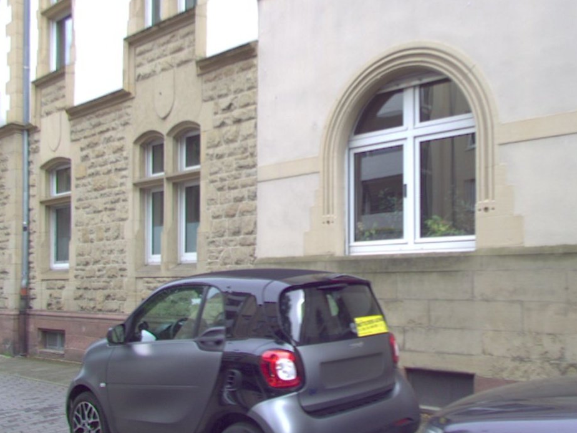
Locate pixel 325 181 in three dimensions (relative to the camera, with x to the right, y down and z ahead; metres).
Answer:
(0.45, -0.41, 7.62)

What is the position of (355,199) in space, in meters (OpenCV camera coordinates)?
(0.82, -0.19, 7.64)

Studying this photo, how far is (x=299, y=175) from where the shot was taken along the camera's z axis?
7.87 meters

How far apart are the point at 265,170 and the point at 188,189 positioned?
2.11m

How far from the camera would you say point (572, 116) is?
5.67 m

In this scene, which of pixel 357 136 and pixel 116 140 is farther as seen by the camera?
pixel 116 140

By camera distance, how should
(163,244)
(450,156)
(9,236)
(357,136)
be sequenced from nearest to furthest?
(357,136) < (163,244) < (450,156) < (9,236)

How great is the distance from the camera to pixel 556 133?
5.79m

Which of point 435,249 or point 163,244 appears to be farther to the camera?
point 163,244

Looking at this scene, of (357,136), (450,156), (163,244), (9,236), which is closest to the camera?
(357,136)

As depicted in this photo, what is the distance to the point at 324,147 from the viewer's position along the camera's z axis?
765 centimetres

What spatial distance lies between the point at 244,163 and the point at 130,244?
2879mm

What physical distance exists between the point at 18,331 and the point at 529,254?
10342 mm

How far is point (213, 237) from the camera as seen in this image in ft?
29.3

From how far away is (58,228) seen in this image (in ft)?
41.8

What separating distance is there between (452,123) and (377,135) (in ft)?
3.18

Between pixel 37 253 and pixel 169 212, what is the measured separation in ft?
13.9

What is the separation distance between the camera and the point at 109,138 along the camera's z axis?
1088 centimetres

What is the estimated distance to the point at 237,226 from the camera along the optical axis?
8.56 meters

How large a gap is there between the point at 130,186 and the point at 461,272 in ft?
20.2

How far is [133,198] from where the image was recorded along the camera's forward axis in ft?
34.2

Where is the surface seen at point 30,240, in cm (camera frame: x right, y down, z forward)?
(-519, 48, 1270)

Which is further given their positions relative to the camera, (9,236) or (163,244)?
(9,236)
